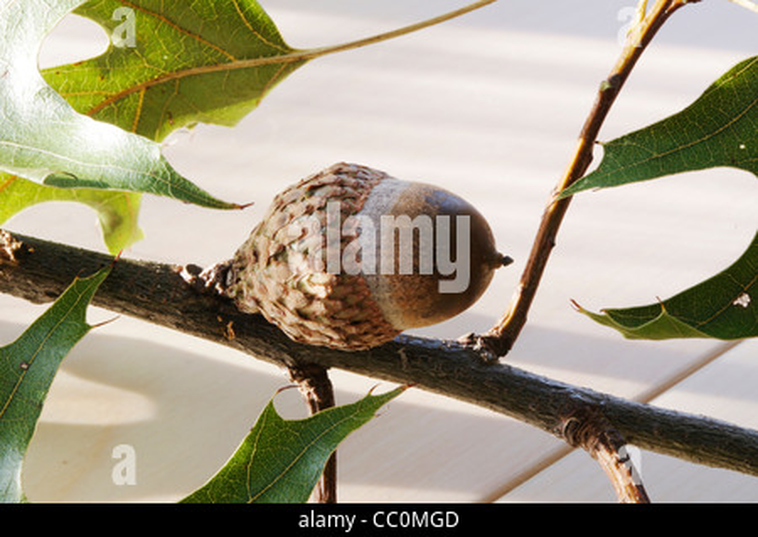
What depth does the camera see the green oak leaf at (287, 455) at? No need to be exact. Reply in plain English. Depth: 12 centimeters.
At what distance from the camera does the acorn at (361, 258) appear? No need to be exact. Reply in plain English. Maybe 12 centimeters.
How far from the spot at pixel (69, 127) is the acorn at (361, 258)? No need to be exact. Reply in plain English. Approximately 3 centimeters.
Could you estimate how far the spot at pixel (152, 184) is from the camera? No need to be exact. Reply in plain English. Around 11 centimeters.
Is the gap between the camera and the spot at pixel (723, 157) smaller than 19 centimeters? yes
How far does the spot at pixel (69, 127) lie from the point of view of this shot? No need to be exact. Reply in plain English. Looks like 12 centimeters.
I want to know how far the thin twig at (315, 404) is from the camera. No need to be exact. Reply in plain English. That's 13 centimeters.
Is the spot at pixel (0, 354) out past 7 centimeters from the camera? yes
